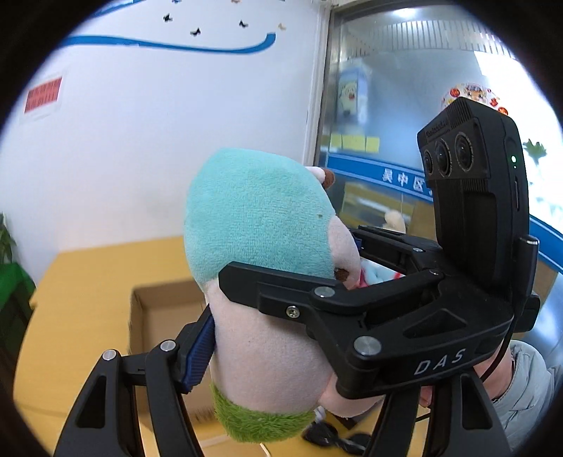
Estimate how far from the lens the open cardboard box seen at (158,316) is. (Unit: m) around 0.461 meters
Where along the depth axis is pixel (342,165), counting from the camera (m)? around 1.036 meters
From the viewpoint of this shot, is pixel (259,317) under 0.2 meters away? yes
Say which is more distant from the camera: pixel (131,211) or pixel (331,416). pixel (131,211)
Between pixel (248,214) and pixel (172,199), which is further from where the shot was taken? pixel (172,199)
